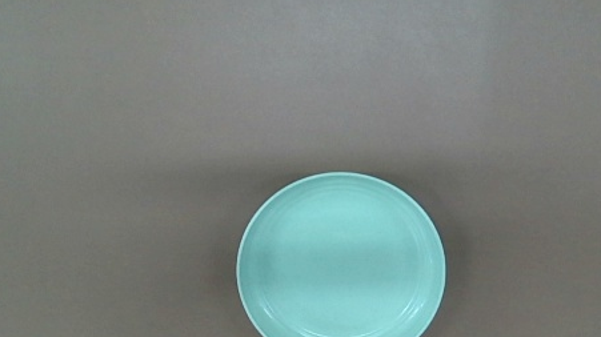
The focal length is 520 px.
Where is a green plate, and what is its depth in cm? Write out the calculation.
Position in the image: (341, 267)
Edge pixels: (237, 270), (444, 270)
Size in the image = 444 − 237 = 207 px
Real size ≈ 19.6 cm
Depth = focal length × real size ÷ size in the image = 520 × 19.6 ÷ 207 = 49.2 cm
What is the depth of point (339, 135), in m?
0.490
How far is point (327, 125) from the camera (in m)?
0.489
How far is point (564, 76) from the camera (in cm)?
47.7
